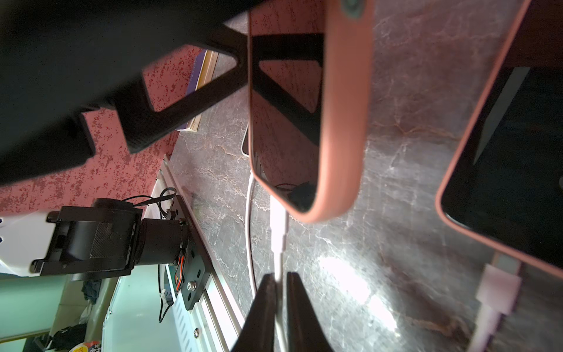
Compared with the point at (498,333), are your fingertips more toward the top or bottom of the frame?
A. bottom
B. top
B

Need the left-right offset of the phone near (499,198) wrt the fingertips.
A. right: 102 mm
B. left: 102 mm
A

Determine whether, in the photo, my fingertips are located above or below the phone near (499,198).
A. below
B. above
A

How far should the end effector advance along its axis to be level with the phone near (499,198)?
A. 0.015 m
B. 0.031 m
A

